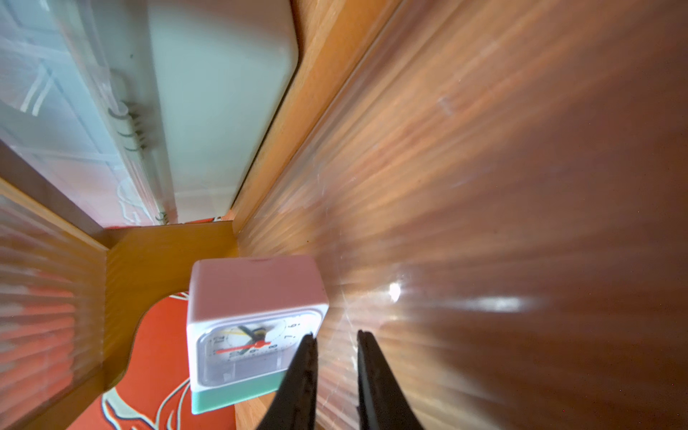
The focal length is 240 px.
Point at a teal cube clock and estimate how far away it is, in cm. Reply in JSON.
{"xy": [256, 300], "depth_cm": 12.9}
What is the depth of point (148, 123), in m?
0.166
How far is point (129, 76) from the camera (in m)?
0.130
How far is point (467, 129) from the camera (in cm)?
7.4
